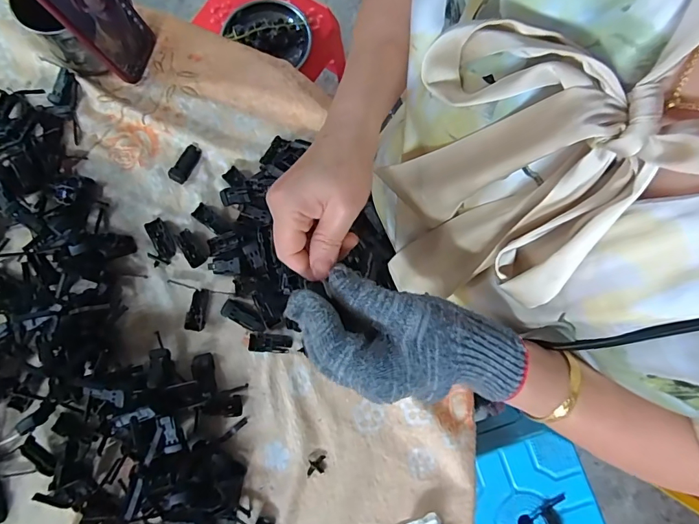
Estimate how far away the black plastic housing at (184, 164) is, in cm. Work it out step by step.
Opposite edges: (198, 147), (173, 181)
Real size ≈ 5.2 cm
Size in the image = √((198 − 173)² + (181 − 147)²) = 42 px
Focal length ≈ 420 px
Distance from the camera = focal length × real size / size in the image = 420 × 5.2 / 42 = 52.0 cm
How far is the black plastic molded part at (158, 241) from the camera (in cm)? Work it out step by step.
Opposite edges: (158, 217), (165, 264)
Real size ≈ 5.6 cm
Size in the image = √((165 − 158)² + (264 − 217)²) = 48 px
Distance from the camera = focal length × real size / size in the image = 420 × 5.6 / 48 = 49.0 cm
